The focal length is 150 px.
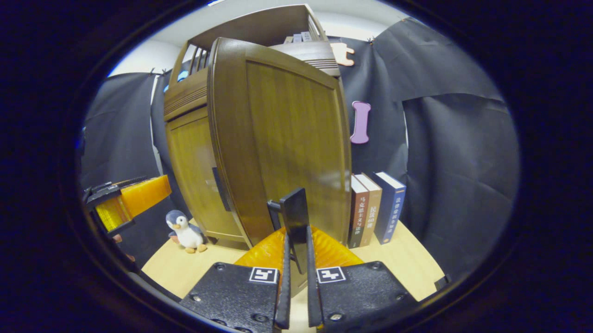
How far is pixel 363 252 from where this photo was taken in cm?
43.3

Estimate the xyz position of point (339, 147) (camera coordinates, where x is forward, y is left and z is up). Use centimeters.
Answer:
(29.9, -8.8, 5.3)

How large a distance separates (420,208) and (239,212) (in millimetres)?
1015

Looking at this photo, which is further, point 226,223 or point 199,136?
point 226,223

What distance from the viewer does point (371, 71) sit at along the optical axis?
0.71 m

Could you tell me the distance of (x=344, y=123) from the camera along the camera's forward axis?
0.30m

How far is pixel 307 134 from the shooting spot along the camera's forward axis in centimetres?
21.1

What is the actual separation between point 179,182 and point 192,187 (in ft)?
0.23

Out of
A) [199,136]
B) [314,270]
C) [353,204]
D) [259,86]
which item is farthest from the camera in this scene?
[353,204]

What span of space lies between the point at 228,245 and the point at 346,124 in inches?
27.26

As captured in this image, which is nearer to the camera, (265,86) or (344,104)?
(265,86)

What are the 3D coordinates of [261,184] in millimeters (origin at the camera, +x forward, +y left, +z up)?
(155, 38, -18)

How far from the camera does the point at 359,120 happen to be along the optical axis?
32.90 inches

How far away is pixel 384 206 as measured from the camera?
0.42 metres

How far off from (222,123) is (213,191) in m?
0.36

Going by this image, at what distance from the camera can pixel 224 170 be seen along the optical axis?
0.406 ft

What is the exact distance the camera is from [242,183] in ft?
0.45

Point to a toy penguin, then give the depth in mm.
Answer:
[184, 231], 445 mm
